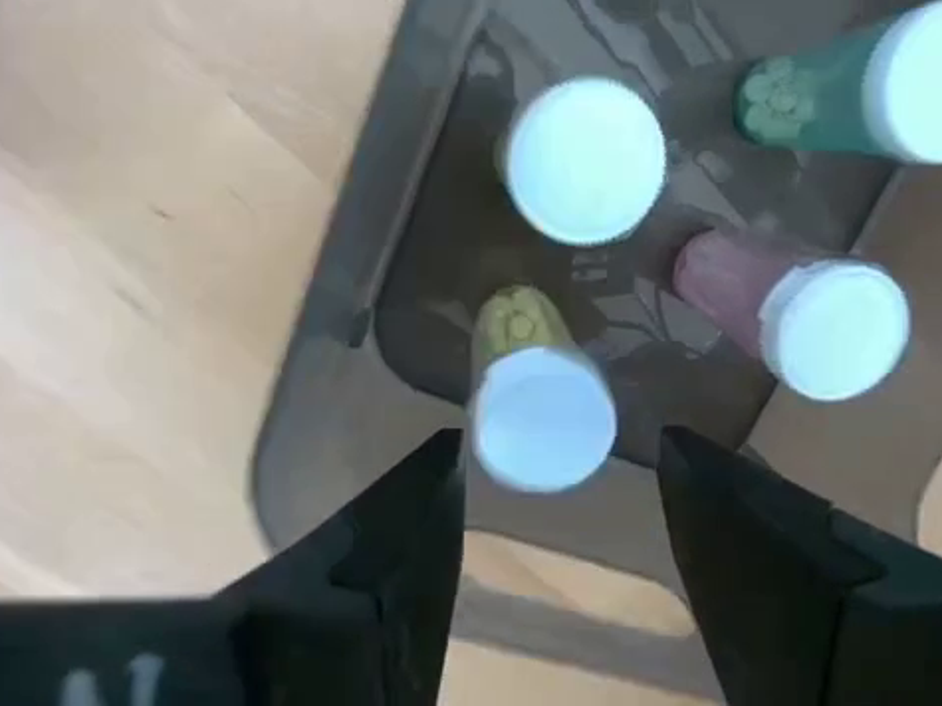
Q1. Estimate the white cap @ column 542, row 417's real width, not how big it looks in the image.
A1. 2.5 cm.

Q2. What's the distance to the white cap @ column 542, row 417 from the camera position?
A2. 10.9 cm.

